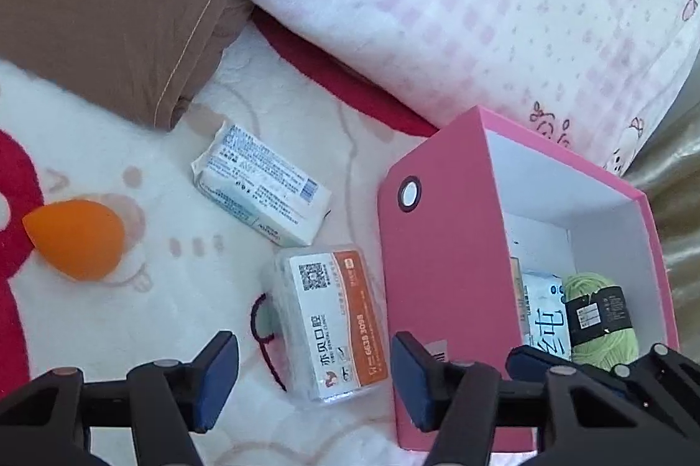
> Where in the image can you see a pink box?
436,248
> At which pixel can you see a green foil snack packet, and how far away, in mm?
Green foil snack packet not visible
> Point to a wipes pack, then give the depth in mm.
545,317, 368 mm
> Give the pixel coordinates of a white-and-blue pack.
262,186
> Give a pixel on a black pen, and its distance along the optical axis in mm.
Not found
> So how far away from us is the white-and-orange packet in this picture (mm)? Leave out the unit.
251
